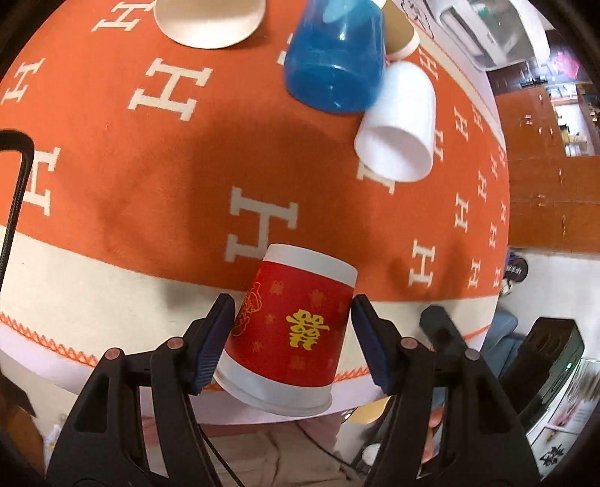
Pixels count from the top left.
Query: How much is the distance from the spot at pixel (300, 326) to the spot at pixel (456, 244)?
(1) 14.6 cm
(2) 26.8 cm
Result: 2
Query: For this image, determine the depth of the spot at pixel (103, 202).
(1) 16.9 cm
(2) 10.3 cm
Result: 2
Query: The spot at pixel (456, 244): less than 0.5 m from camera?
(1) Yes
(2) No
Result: 1
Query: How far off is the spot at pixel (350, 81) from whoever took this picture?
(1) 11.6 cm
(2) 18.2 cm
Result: 1
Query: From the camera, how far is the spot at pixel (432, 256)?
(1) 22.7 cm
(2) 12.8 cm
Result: 1
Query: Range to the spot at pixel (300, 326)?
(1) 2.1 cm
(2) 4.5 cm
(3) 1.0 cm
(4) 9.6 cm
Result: 4
